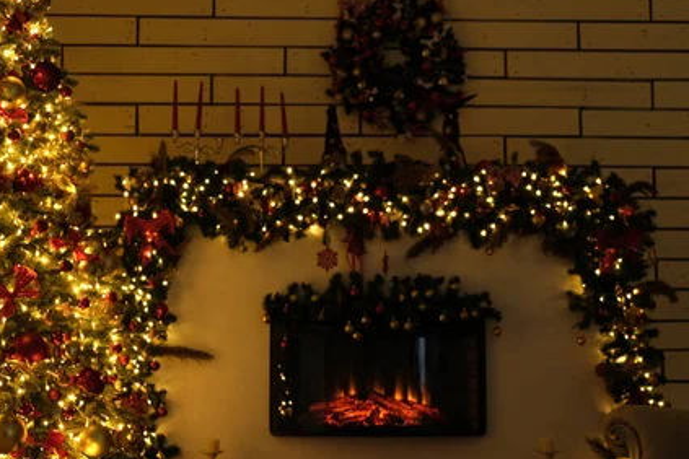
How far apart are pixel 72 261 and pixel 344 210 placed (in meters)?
1.65

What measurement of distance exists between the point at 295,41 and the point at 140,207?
1539 millimetres

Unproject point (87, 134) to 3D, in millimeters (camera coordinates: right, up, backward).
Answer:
(-1148, 425, -5757)

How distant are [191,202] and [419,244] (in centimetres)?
118

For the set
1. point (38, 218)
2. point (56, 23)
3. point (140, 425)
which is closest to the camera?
point (38, 218)

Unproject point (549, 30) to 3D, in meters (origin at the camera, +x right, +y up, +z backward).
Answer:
(1.19, 1.16, -7.55)

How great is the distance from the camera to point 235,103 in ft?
24.0

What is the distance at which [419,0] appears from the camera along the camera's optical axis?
7539mm

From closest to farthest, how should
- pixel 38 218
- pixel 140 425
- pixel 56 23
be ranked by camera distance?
pixel 38 218
pixel 140 425
pixel 56 23

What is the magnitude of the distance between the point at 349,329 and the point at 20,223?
2017 mm

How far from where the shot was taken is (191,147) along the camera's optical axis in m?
7.30

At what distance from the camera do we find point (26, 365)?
4939 mm

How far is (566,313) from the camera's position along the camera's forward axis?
6.69 meters

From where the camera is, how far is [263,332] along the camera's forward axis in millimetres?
6589

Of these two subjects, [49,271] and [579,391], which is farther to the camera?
[579,391]

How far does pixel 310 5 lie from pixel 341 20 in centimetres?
22

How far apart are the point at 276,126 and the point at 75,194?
205cm

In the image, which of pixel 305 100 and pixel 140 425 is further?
pixel 305 100

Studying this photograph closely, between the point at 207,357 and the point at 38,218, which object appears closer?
the point at 38,218

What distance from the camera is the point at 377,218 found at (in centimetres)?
659

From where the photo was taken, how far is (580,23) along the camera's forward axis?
7575 mm

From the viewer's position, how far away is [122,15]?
744 cm

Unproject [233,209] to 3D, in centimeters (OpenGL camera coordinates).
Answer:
(-56, 10, -653)
